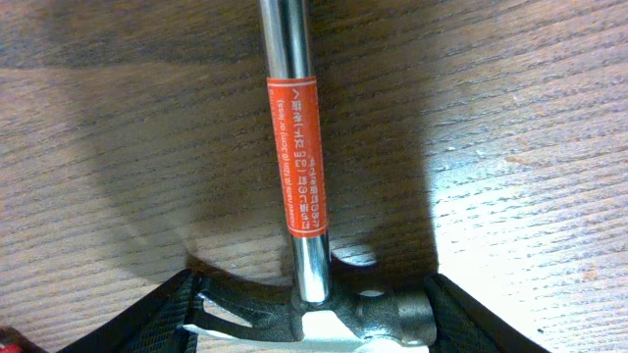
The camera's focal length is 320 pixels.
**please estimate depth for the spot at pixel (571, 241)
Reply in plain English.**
It's about 9.0 centimeters away.

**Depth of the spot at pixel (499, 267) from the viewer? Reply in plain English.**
About 9.4 centimeters from the camera.

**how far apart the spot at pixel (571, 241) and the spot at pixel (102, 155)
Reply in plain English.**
About 13.0 centimeters.

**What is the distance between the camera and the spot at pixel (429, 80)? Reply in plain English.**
7.2 centimeters, roughly.

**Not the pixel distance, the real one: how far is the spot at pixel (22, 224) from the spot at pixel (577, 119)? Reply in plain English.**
I'd say 14.8 centimeters.

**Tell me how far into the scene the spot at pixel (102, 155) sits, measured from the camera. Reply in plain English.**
Roughly 8.0 centimeters.

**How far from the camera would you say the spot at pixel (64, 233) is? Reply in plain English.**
Roughly 9.0 centimeters from the viewpoint.

